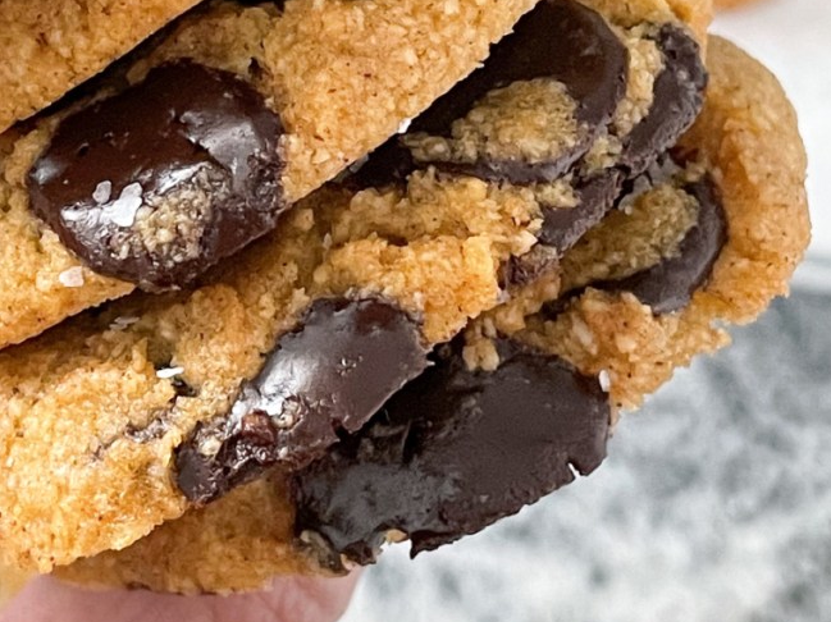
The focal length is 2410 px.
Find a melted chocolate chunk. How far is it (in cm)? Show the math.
Position in the image: (456, 453)
Endpoints: (296, 524), (599, 390)
Size in the image = sqrt((599 - 296)**2 + (524 - 390)**2) = 331 px
True size ~ 2.1 cm
Depth = focal length * true size / size in the image = 2410 * 2.1 / 331 = 15.3 cm
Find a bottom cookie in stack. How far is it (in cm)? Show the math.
Position in the image: (526, 370)
Endpoints: (96, 585), (799, 165)
Size in the image = sqrt((799 - 96)**2 + (585 - 165)**2) = 819 px
True size ~ 5.3 cm
Depth = focal length * true size / size in the image = 2410 * 5.3 / 819 = 15.6 cm
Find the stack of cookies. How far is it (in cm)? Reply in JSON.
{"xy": [240, 51], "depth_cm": 14.5}
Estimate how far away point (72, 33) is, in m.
0.143
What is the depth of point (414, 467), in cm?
15.1
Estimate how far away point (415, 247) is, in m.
0.145
